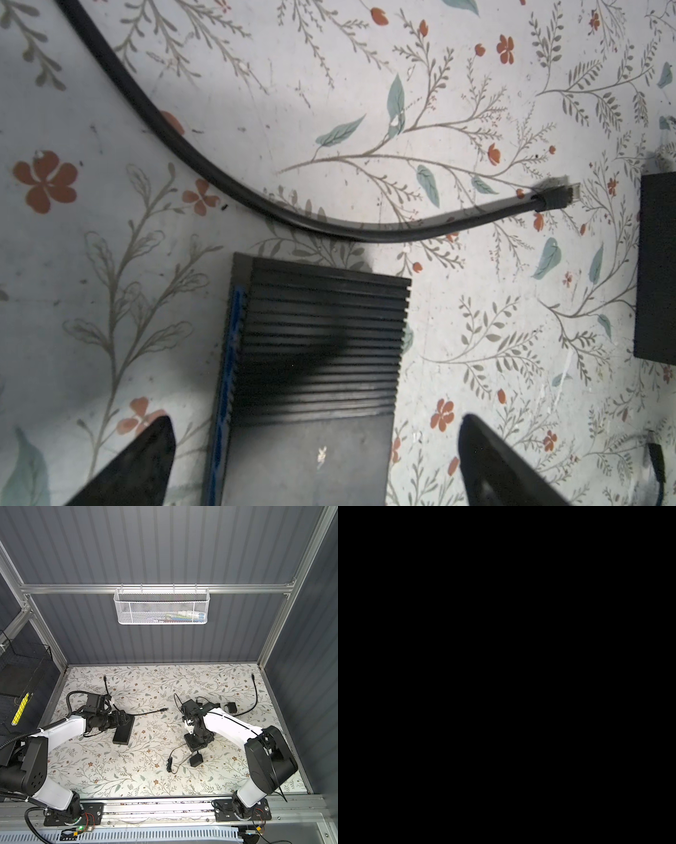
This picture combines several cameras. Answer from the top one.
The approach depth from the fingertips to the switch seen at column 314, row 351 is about 1.0 inches.
